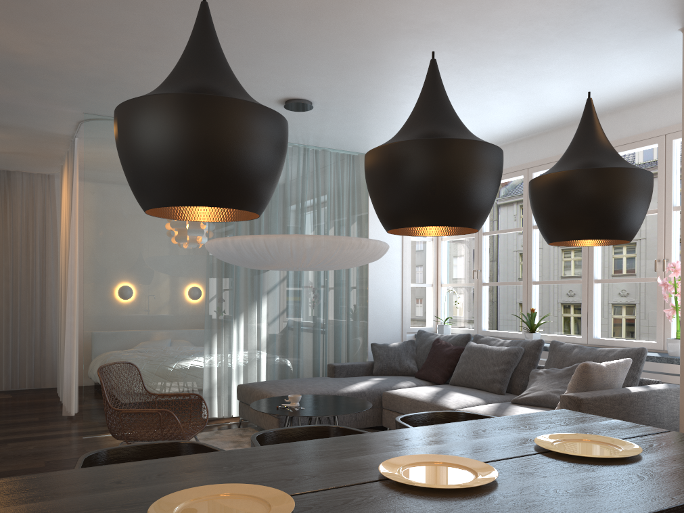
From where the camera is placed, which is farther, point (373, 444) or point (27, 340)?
point (27, 340)

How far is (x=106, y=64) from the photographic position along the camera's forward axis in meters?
4.16

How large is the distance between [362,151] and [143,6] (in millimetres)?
3449

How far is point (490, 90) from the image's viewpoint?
15.2ft

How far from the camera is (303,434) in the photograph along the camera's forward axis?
246 centimetres

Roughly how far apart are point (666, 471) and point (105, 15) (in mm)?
3492

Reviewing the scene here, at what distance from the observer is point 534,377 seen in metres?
4.53

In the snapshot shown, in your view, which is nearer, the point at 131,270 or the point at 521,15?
the point at 521,15

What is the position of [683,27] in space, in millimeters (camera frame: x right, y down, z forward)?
(1976, -1319, 3576)

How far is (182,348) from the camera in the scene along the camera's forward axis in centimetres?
549

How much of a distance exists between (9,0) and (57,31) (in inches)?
15.0

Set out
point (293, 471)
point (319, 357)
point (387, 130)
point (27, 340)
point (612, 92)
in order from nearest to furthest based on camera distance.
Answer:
point (293, 471)
point (612, 92)
point (387, 130)
point (319, 357)
point (27, 340)

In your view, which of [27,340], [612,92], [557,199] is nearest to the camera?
[557,199]

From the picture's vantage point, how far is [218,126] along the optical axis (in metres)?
1.29

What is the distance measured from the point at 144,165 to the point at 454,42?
2940mm

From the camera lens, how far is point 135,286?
5326 millimetres

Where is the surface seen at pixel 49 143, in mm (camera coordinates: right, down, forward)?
(-3010, -1154, 6258)

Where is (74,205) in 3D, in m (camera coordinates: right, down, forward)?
(-2.63, -0.50, 5.92)

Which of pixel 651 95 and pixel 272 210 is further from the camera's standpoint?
pixel 272 210

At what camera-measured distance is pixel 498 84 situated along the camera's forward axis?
4517 millimetres

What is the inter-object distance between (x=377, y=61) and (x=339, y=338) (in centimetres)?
310

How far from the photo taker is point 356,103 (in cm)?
494

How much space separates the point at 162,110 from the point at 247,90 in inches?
138
